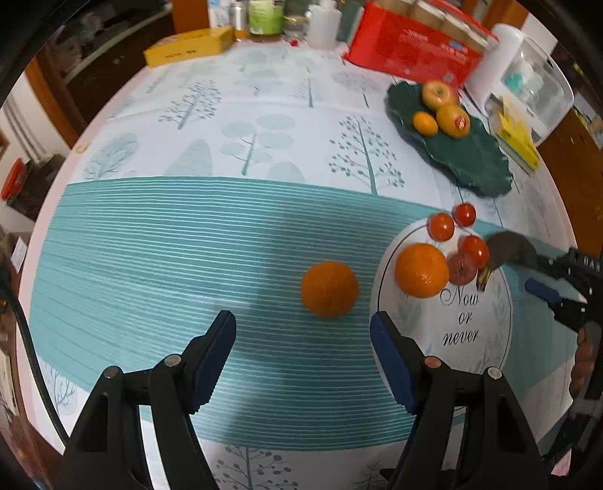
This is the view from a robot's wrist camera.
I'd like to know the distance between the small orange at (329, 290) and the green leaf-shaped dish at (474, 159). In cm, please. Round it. Straight line: 33 cm.
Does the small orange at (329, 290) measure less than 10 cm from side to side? yes
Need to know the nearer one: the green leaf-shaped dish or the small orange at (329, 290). Closer: the small orange
